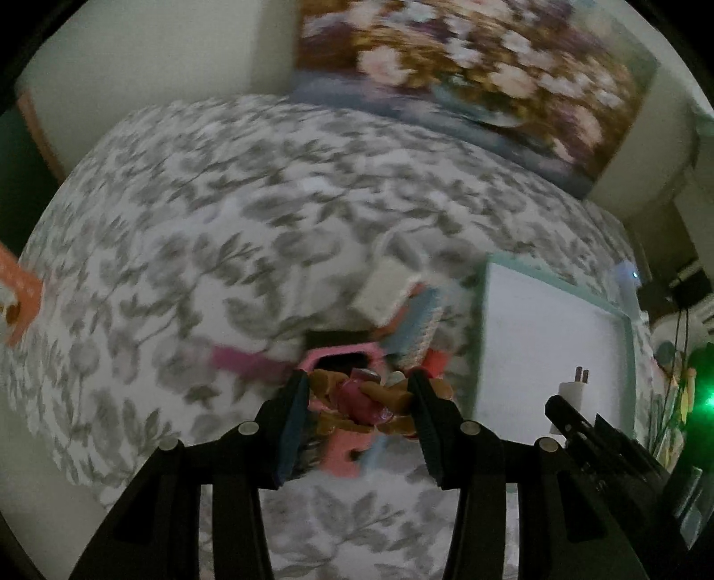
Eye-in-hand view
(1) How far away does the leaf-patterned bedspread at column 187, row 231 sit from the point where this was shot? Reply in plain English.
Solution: The leaf-patterned bedspread at column 187, row 231 is at a depth of 26.0 centimeters.
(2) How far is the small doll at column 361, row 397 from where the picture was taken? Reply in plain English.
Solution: The small doll at column 361, row 397 is at a depth of 10.9 centimeters.
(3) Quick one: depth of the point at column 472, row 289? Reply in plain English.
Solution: The point at column 472, row 289 appears at a camera distance of 27.1 centimeters.
